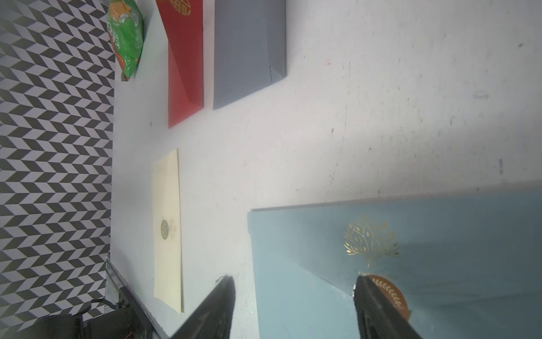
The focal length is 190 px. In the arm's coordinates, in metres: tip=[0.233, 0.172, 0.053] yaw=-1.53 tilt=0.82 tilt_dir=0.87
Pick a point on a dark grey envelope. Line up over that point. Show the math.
Dark grey envelope: pixel (249, 21)
Where the gripper would land: (324, 259)
Error right in the image ≈ -0.079 m
Error up in the image ≈ 0.197 m
Image right, in the arm's axes = (cos(yaw), sin(yaw)) = (cos(-1.53), sin(-1.53)) = (0.041, -0.999)
Image up, in the arm's axes = (-sin(yaw), cos(yaw)) = (0.999, 0.041)
Move = error right × image right + error up × image up = -0.079 × (0.041, -0.999) + 0.197 × (0.999, 0.041) = (0.194, 0.087) m
Target = tip + move = (0.233, 0.172) + (0.194, 0.087) = (0.427, 0.259) m
Length of the move = √(0.194² + 0.087²) = 0.213 m
Lined up already (within 0.02 m)? 0.213 ≥ 0.02, so no
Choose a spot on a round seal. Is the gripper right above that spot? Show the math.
Round seal: pixel (164, 227)
Where the gripper would land: (324, 259)
Error right in the image ≈ -0.279 m
Error up in the image ≈ -0.017 m, after correcting for the viewing angle (in raw pixels, the point is above the landing spot)
Image right, in the arm's axes = (cos(yaw), sin(yaw)) = (cos(-1.53), sin(-1.53)) = (0.041, -0.999)
Image up, in the arm's axes = (-sin(yaw), cos(yaw)) = (0.999, 0.041)
Move = error right × image right + error up × image up = -0.279 × (0.041, -0.999) + (-0.017) × (0.999, 0.041) = (-0.028, 0.278) m
Target = tip + move = (0.233, 0.172) + (-0.028, 0.278) = (0.205, 0.450) m
Length of the move = √((-0.028)² + 0.278²) = 0.279 m
Lined up (within 0.02 m)? 0.279 ≥ 0.02, so no
